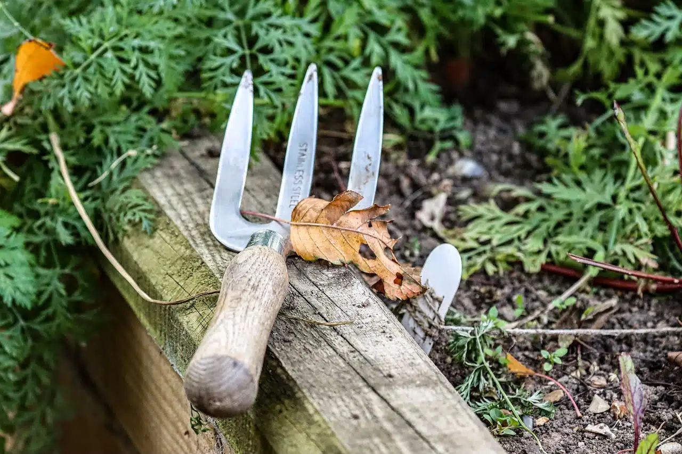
Can you tell if the dry brown leaf at x=352, y=241 is more than 110cm away from the camera? Write 1 for yes and 0 for no.
0
Can you tell if the metal tine at x=233, y=168 is more than 100cm away from the camera? Write 1 for yes and 0 for no.
0
Can you tell if the garden hand fork is more than 100cm away from the camera? Write 1 for yes and 0 for no.
0
Can you tell if the weathered wooden handle at x=237, y=334 is more than 80cm away from the camera? Write 1 for yes and 0 for no.
0
Can you tell if the point at x=173, y=312 is more than 100cm away from the camera? Write 1 for yes and 0 for no.
0
Can you tell if the point at x=2, y=276 is more than 90cm away from the camera? Write 1 for yes and 0 for no.
0
What's the distance from my viewpoint to the point at x=124, y=113? Use a full sentence.
The distance from the camera to the point at x=124, y=113 comes out to 74.9cm.
Is the separation between the point at x=114, y=30 and the camera under 30cm? Write 1 for yes and 0 for no.
0
